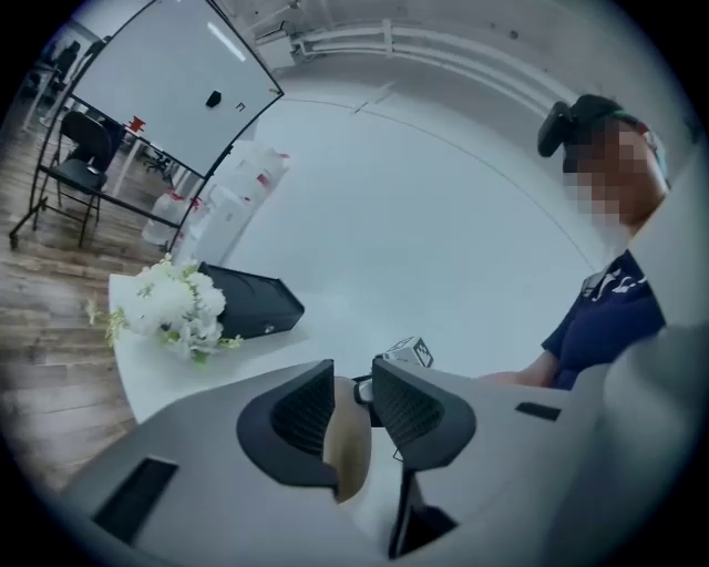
Prompt: From the camera, how far is the spot at [376, 222]? Use a full sentence.
Response: The estimated depth of the spot at [376, 222] from the camera is 951 mm.

Prompt: please estimate depth for the spot at [265, 297]
Use a full sentence.
Response: The depth of the spot at [265, 297] is 359 mm.

Prompt: How far off is the spot at [265, 297] from the spot at [211, 368]? Use a full sentence.
Response: A string stretched from the spot at [211, 368] to the spot at [265, 297] would measure 193 mm.

Prompt: What's the distance from my viewpoint to the spot at [211, 368]? Use a full sentence.
Response: The spot at [211, 368] appears at a camera distance of 192 mm.

Prompt: In the actual world, the spot at [415, 342] is how far from the spot at [322, 164]? Use a full sentence.
Response: Measured in 3D, the distance from the spot at [415, 342] to the spot at [322, 164] is 1316 mm.

Prompt: So is the spot at [201, 313] further from the camera than 75 mm, would you say? (yes/no)
Response: yes

Prompt: Is the gap between the camera and the spot at [415, 342] smaller than 100 mm? (yes/no)
Response: no

Prompt: Between the spot at [322, 164] and the spot at [349, 294], which is further from where the shot was taken? Use a full sentence.
Response: Looking at the spot at [349, 294] and the spot at [322, 164], the one further back is the spot at [322, 164].

